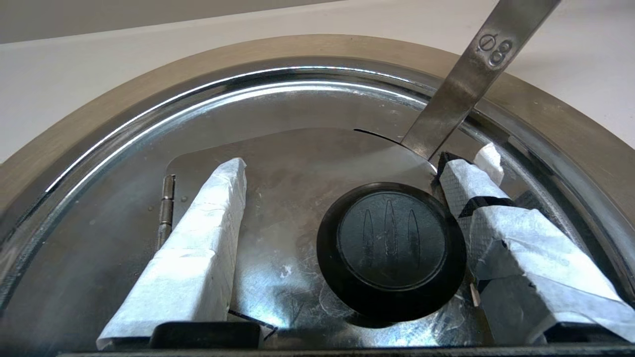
Q1. Check whether the distance from the camera to pixel (x=80, y=159) exceeds 4 inches. (yes/no)
A1. yes

Q2. Pixel (x=598, y=50): how much farther than pixel (x=473, y=168)?
A2. ~2.5 inches

Q3. Report the point-to-point distance between pixel (x=80, y=159) and pixel (x=199, y=268).
A3. ~4.3 inches

Q4. How far is pixel (x=199, y=268) from where the picture was taken?
A4. ~2.9 inches

Q5. What's the range from the camera to pixel (x=120, y=273)?
A5. ~4.6 inches

Q6. Can you estimate how far pixel (x=96, y=130) is from pixel (x=120, y=273)?
A6. ~3.0 inches

